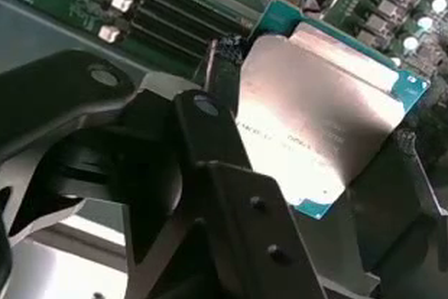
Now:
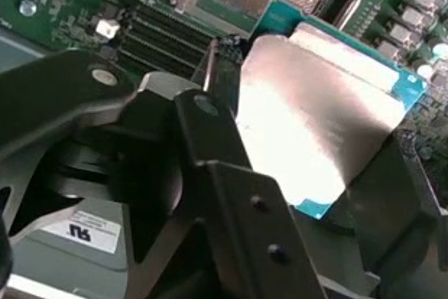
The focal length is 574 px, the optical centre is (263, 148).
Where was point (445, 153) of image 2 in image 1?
[431, 121]
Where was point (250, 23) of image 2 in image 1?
out of view
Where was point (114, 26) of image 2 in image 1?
[128, 0]
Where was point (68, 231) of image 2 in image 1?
hidden
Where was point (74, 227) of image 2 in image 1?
hidden
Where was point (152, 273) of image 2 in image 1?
on the gripper
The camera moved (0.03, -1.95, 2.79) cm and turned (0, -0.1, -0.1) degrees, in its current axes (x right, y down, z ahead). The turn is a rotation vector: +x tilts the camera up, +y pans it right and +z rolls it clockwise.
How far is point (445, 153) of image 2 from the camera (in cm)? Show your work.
Match in image 1: (431, 121)
Lens distortion: small
Without the rotation = (431, 121) rotated by (0, 0.1, 0.1) degrees = (432, 121)
Disparity in y = 121 - 153 = -32 px
Pixels from centre = 121 - 148 = -27 px
Depth = (focal length * move down - pixels from centre * move ahead) / disparity = (574 * (-1.95) - (-27) * 2.79) / (-32) = (-1119.3 - (-75.33)) / (-32) = -1043.97 / (-32) = 32.6 cm
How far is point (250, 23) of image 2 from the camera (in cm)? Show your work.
Match in image 1: out of view, so can't triangulate
Estimated depth ≈ 28.8 cm
